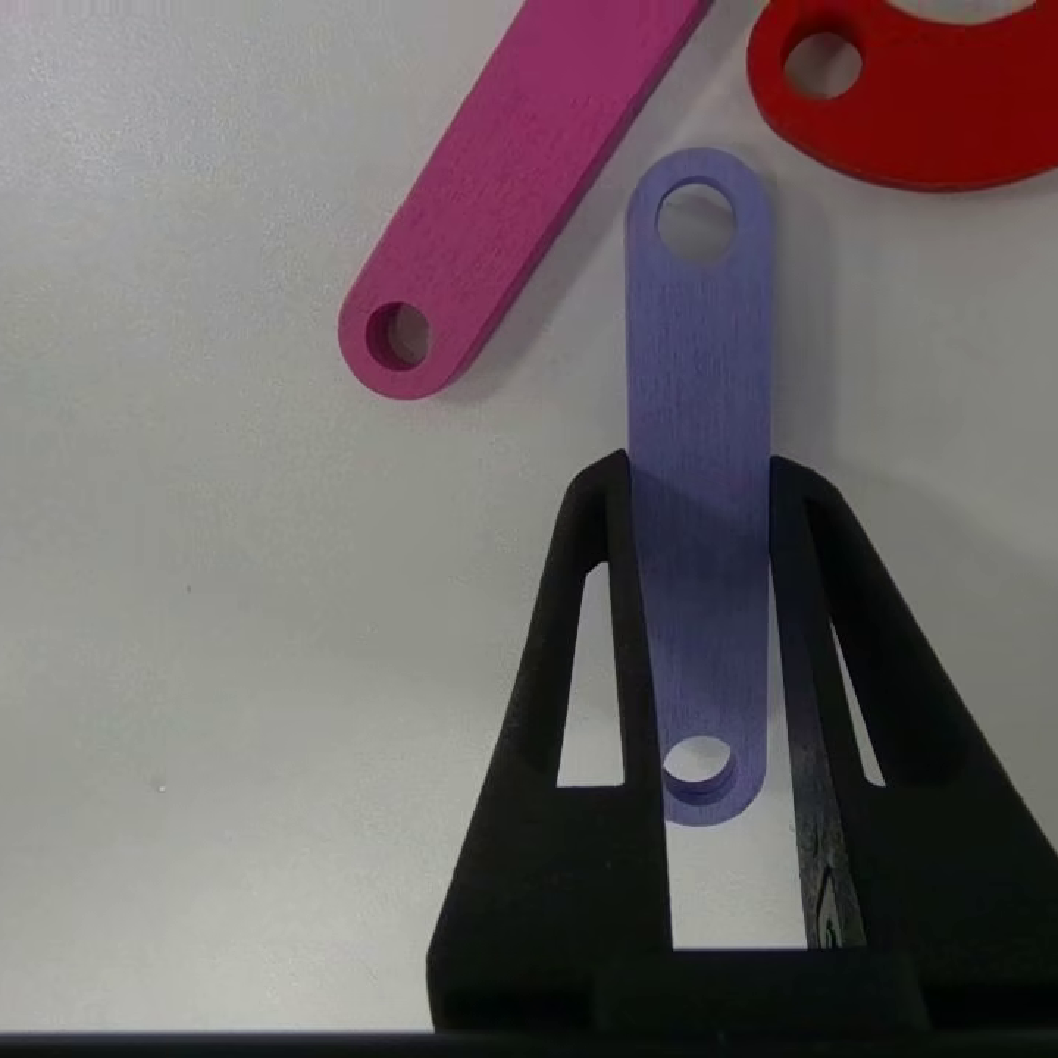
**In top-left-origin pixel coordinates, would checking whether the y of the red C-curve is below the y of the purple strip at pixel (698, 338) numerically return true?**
yes

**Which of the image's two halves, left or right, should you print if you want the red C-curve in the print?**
right

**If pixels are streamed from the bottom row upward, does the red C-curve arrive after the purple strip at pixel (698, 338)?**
yes

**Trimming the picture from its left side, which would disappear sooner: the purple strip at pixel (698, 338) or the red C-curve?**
the purple strip

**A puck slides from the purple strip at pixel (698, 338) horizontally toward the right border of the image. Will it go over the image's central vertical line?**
no

